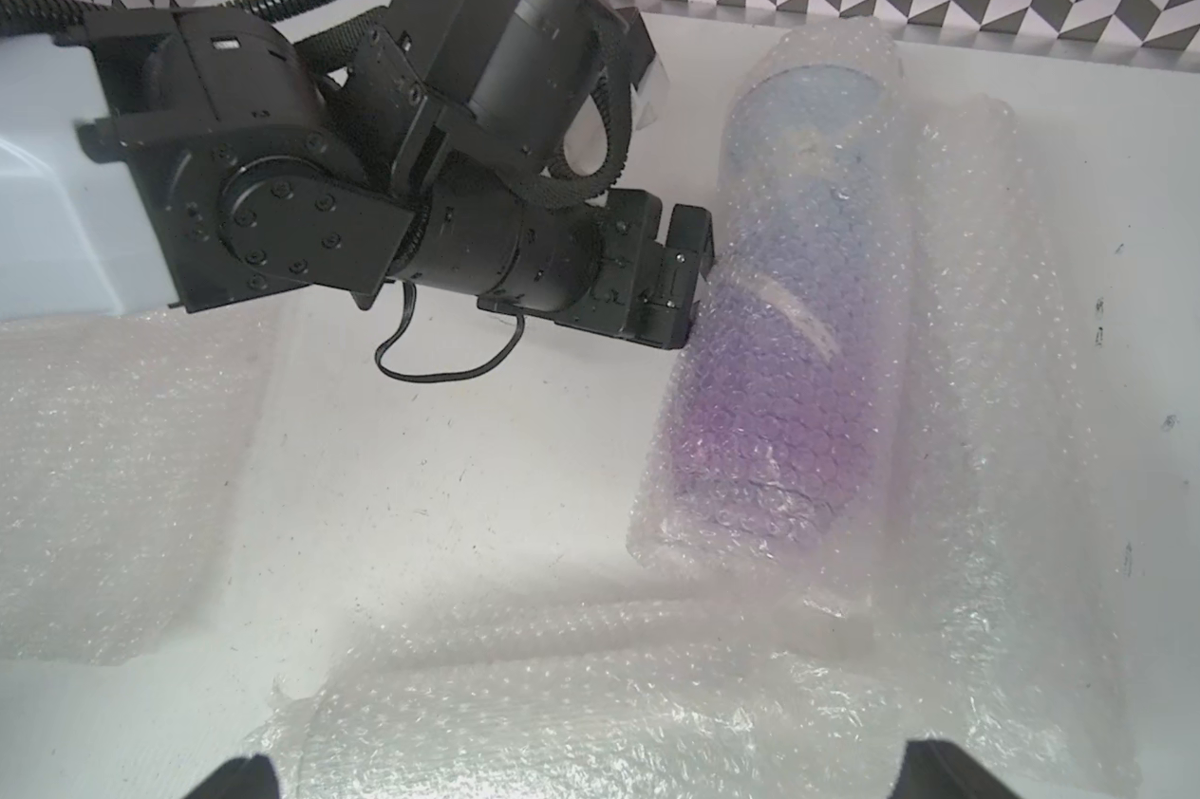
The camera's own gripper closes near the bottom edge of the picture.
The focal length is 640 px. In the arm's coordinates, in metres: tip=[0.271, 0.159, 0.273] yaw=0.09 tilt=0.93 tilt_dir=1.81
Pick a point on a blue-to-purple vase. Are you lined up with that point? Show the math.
Blue-to-purple vase: pixel (787, 345)
Spot straight below the gripper: (616, 764)
Error right in the picture ≈ 0.088 m
Error up in the picture ≈ 0.163 m
Picture right, in the arm's axes = (cos(yaw), sin(yaw)) = (cos(0.09), sin(0.09)) = (0.996, 0.090)
Picture up, in the arm's axes = (-sin(yaw), cos(yaw)) = (-0.090, 0.996)
Move = error right · picture right + error up · picture up = 0.088 · (0.996, 0.090) + 0.163 · (-0.090, 0.996) = (0.073, 0.170) m
Target = tip + move = (0.271, 0.159) + (0.073, 0.170) = (0.344, 0.329) m
Distance to move = √(0.073² + 0.170²) = 0.185 m
Lined up (within 0.02 m)? 0.185 ≥ 0.02, so no
